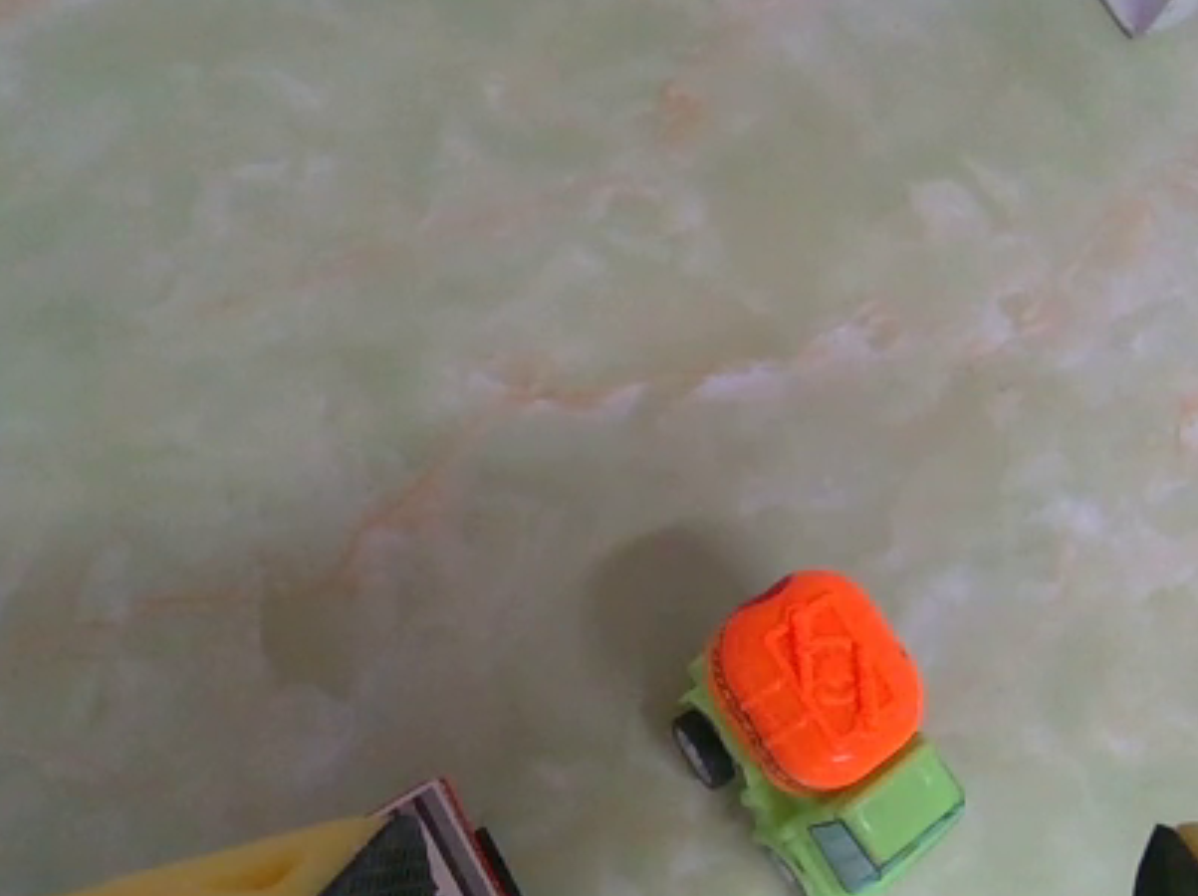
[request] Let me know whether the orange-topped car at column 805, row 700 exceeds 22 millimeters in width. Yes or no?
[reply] yes
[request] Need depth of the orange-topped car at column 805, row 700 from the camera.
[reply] 16.2 centimeters
